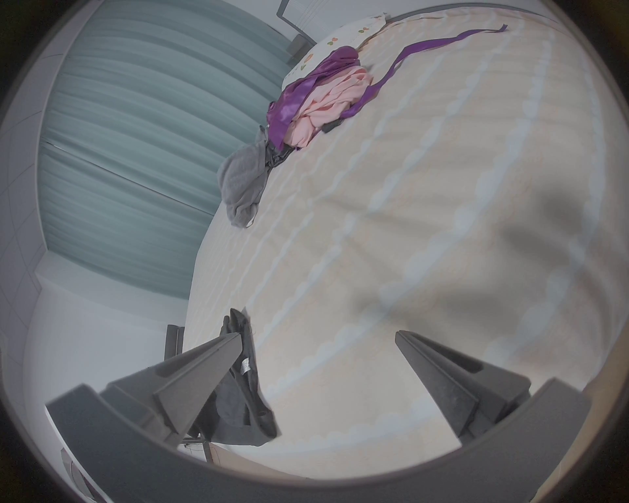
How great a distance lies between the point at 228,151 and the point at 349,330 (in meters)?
1.637

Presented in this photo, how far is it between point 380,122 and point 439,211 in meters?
0.159

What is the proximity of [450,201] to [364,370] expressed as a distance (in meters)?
0.142

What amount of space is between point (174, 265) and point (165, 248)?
28.0 cm

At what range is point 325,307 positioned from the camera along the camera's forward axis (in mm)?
162

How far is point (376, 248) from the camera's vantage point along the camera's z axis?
13.9 cm

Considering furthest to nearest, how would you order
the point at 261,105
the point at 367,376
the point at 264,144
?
the point at 261,105 > the point at 264,144 > the point at 367,376

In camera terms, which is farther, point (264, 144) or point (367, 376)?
point (264, 144)

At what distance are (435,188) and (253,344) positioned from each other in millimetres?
307

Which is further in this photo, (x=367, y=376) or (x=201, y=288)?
(x=201, y=288)

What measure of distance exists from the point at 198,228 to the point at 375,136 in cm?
194.2

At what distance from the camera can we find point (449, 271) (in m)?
0.092

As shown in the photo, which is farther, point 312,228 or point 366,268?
point 312,228

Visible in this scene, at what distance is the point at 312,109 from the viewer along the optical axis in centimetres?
26.5

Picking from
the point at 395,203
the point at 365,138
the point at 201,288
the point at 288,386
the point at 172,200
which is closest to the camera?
the point at 395,203

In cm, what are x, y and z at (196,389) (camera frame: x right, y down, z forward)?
(-4.7, 5.5, 4.7)

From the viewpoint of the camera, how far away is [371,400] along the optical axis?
3.81 inches

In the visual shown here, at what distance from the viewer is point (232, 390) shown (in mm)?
213

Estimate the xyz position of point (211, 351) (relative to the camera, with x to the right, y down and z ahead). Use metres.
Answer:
(-0.046, 0.045, 0.062)

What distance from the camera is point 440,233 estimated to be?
0.337 feet

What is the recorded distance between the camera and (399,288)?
0.115 metres

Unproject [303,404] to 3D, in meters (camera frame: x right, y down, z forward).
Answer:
(-0.010, 0.154, 0.136)

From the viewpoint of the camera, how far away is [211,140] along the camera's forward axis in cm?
112.5
